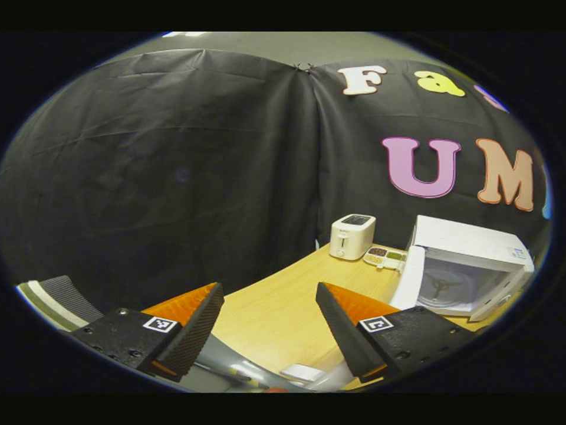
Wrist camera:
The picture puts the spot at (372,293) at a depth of 17.1 in.
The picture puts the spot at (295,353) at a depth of 10.2 in.
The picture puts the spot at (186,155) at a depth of 19.8 in.
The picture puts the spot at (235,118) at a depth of 22.2 in.
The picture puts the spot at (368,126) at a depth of 25.5 in.
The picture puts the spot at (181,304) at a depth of 3.6 in.
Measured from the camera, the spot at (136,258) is 17.9 in away.
